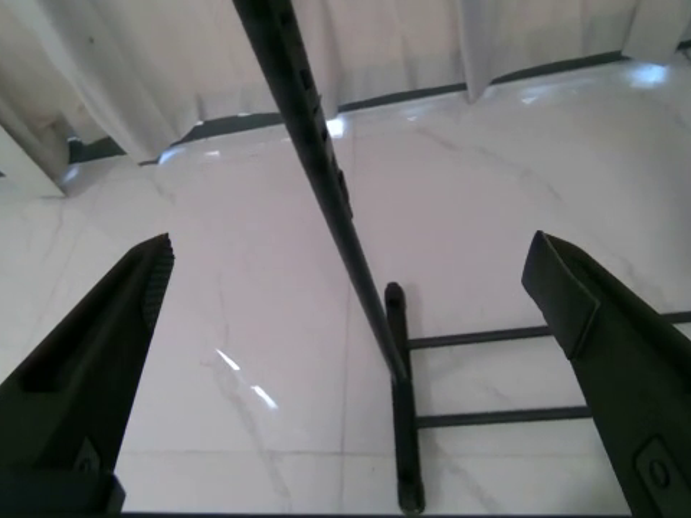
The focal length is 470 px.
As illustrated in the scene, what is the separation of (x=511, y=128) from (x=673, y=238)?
0.430m

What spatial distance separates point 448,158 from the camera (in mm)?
1151

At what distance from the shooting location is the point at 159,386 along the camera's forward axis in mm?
960

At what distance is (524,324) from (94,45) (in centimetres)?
118.9

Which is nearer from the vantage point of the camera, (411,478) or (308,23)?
(411,478)

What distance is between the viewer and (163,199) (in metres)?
1.315

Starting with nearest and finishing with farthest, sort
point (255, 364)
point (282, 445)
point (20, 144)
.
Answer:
1. point (282, 445)
2. point (255, 364)
3. point (20, 144)

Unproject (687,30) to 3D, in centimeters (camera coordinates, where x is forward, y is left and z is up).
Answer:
(111.1, -77.4, 51.9)

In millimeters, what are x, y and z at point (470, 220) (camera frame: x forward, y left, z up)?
(1031, -267, 82)

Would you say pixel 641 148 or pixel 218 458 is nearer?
pixel 218 458

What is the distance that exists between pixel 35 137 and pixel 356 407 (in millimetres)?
1279

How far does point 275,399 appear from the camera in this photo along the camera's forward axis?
0.886 metres

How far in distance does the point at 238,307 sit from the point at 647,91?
3.504 ft

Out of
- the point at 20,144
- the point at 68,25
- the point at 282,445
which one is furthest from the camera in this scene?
the point at 20,144

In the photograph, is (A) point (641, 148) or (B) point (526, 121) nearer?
(A) point (641, 148)

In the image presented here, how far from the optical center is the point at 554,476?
0.716 metres

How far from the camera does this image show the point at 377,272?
100.0cm

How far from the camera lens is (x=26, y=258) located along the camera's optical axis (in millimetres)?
1290

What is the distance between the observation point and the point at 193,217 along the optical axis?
124.1cm

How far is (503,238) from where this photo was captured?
3.232ft

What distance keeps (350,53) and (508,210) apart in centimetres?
58.7

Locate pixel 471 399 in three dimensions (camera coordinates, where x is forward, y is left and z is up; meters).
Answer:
(0.807, -0.213, -0.238)

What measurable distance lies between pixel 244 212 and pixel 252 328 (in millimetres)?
354
